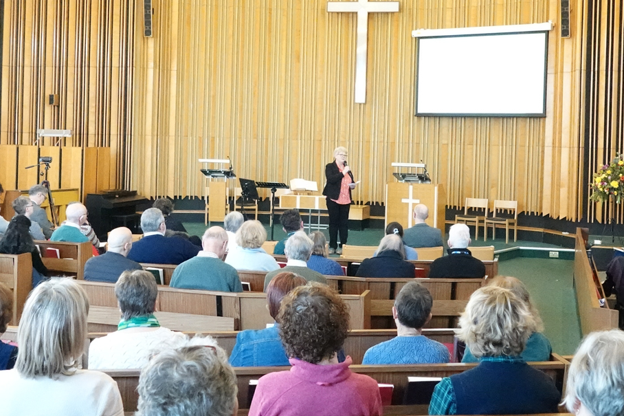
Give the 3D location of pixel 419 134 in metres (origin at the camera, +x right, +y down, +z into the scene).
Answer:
(1.65, -1.13, 13.08)

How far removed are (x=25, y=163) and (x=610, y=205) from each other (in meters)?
8.64

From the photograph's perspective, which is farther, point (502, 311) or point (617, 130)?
point (617, 130)

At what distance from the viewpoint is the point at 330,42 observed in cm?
1342

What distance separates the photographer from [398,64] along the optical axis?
13.2 meters

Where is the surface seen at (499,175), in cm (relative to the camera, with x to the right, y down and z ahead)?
(278, -48, 1258)

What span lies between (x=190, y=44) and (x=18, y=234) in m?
8.19

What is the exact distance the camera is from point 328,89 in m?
13.5

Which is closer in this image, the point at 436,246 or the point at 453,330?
the point at 453,330

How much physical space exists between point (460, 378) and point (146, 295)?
1.35 metres

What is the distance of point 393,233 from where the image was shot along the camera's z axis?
21.2 ft

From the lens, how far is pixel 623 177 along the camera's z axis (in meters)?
11.0

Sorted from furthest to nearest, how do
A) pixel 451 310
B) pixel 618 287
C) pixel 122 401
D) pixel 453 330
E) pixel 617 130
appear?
pixel 617 130 > pixel 618 287 > pixel 451 310 > pixel 453 330 > pixel 122 401

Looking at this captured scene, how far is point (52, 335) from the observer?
2457 mm

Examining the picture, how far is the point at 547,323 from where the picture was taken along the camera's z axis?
23.1 ft

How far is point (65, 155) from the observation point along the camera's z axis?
12954 mm

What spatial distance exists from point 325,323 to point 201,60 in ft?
38.4

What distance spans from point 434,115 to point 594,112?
234cm

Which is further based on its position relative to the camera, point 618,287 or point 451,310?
point 618,287

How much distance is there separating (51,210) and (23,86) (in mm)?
3246

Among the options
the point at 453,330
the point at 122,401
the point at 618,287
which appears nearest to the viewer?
the point at 122,401

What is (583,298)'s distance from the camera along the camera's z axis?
6762 mm

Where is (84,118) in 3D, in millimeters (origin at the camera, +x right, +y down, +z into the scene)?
(-3633, -1440, 13947)
